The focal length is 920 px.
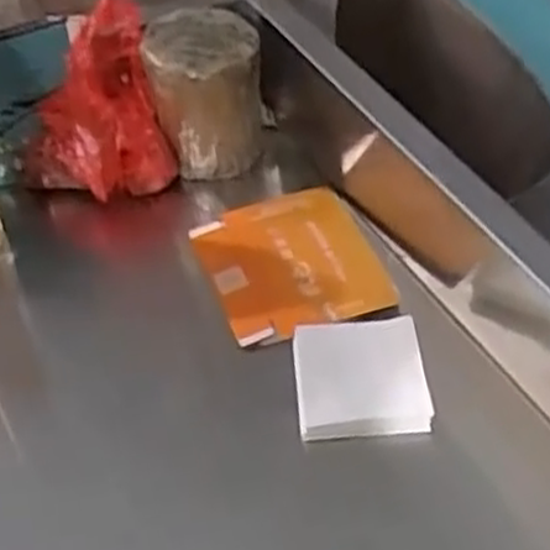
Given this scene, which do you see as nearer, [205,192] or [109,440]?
[109,440]

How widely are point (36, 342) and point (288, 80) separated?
0.319 meters

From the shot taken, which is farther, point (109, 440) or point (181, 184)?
point (181, 184)

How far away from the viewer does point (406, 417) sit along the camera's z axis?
2.039 ft

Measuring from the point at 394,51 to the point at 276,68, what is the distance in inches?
24.62

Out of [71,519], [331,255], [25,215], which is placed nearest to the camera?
[71,519]

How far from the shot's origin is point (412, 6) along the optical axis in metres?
1.434

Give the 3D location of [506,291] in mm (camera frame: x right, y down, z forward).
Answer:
(178, 12, 702)

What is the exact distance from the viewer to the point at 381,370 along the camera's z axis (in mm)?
649

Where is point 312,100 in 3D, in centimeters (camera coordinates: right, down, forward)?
(3.5, -15.6, 85.8)

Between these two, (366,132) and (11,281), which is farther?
(366,132)

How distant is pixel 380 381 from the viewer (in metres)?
0.642

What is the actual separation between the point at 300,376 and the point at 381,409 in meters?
0.066

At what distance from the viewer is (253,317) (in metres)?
0.714

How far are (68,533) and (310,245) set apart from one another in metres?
0.292

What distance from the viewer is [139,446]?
67.7cm

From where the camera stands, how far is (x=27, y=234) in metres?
0.837

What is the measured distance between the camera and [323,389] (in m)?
0.645

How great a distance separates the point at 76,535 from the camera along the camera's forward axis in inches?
25.72

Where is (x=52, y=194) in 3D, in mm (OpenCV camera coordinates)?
(-194, -69, 845)

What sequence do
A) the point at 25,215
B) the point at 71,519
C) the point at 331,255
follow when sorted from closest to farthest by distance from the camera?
1. the point at 71,519
2. the point at 331,255
3. the point at 25,215

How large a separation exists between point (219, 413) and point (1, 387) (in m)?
0.186
